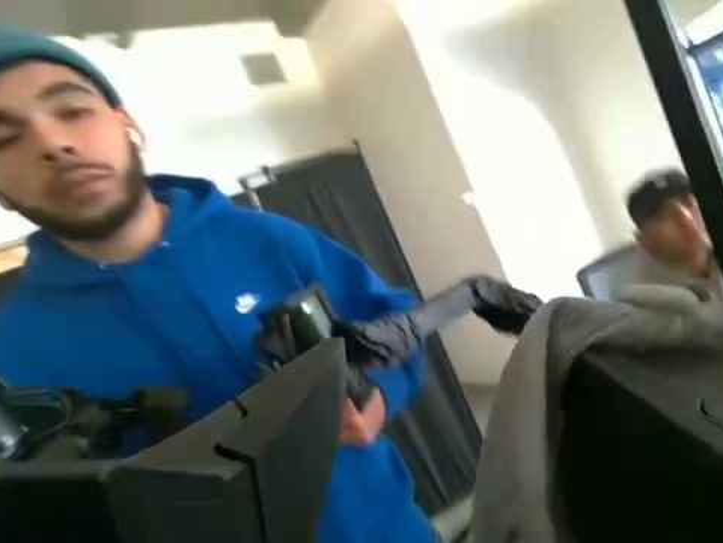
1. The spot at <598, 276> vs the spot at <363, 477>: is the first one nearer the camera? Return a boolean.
false
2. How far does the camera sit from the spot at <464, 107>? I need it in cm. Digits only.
284.9
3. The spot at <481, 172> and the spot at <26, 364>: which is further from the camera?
spot at <481, 172>
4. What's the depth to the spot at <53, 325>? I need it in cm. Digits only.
68.2
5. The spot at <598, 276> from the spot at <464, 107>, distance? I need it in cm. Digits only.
157.3
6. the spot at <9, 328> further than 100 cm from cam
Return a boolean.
false
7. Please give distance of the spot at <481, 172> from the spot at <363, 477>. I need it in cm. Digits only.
233.1
